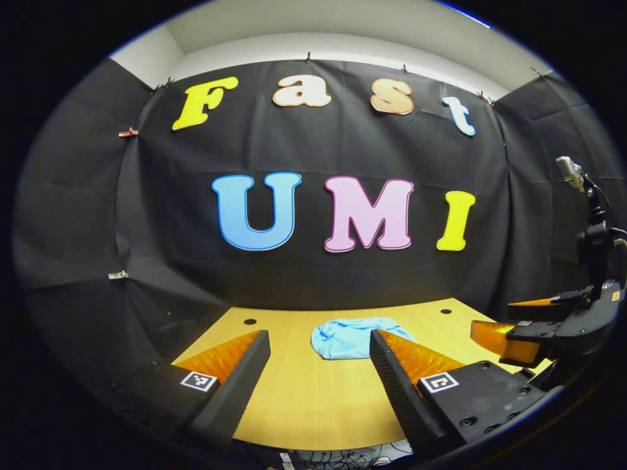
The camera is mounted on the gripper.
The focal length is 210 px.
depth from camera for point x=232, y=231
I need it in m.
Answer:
0.742 m.
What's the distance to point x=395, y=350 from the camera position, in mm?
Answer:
108 mm.
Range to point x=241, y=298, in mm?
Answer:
854 mm.
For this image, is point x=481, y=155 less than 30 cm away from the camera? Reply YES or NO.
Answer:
NO.
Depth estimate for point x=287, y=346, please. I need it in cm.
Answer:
58.1 cm.
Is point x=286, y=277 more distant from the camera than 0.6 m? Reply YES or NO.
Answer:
YES.
